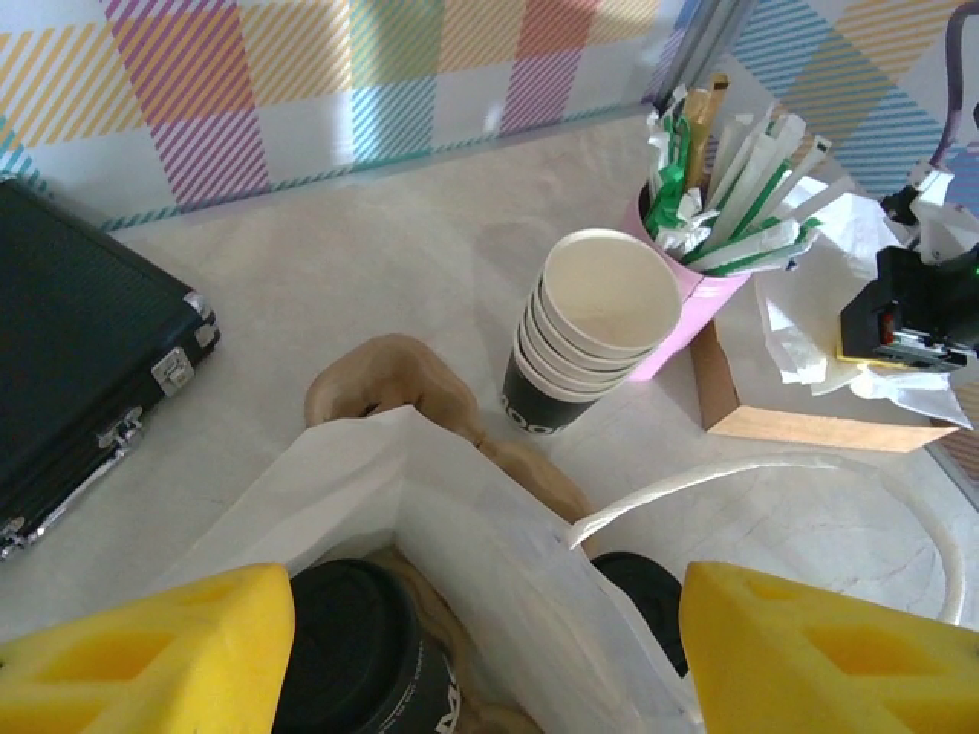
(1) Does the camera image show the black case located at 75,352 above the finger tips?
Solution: yes
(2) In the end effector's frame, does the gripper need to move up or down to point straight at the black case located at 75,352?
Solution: down
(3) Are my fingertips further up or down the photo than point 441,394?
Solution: down
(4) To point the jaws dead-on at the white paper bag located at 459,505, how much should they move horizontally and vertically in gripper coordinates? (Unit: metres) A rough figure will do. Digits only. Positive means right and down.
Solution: [-0.01, 0.09]
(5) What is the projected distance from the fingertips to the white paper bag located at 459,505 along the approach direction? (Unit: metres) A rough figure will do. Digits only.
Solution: 0.13
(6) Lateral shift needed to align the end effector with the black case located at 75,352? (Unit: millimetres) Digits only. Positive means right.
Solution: -271
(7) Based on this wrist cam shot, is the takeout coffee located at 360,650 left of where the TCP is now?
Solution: yes
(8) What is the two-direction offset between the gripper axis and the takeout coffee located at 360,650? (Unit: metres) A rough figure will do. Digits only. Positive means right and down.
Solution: [-0.05, 0.16]
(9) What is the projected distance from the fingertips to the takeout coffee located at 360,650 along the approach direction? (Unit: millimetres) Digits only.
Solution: 116
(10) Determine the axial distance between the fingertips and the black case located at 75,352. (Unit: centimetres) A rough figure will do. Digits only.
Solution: 30
